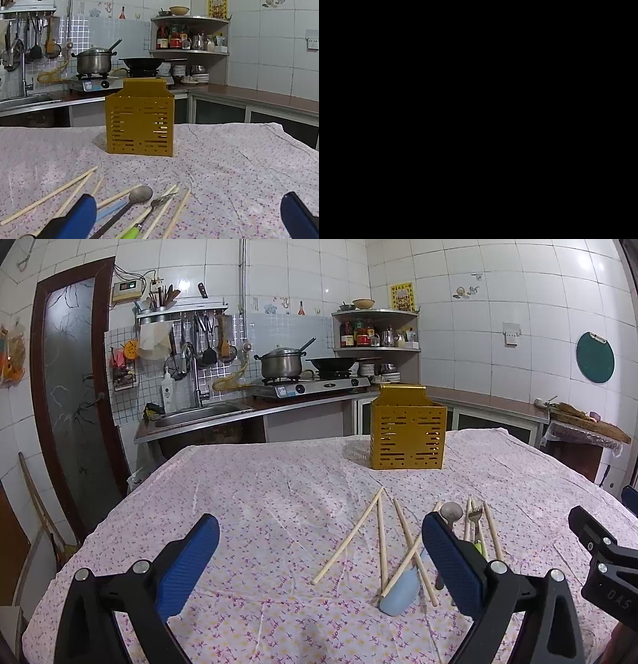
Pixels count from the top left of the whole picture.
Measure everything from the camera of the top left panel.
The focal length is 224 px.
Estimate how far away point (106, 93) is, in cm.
125.8
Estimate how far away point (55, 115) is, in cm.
114.1
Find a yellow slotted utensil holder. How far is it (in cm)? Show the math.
Pixel: (140, 125)
Edge pixels: (105, 114), (174, 117)
Span in the image = √((174 − 105)² + (117 − 114)²) = 69 px
Actual span ≈ 15.1 cm
Distance = focal length × actual span / span in the image = 224 × 15.1 / 69 = 49.0 cm
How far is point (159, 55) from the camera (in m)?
2.069
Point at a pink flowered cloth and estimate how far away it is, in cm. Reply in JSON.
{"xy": [258, 180], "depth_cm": 38.1}
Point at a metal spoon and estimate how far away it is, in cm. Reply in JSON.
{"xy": [140, 196], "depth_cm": 32.1}
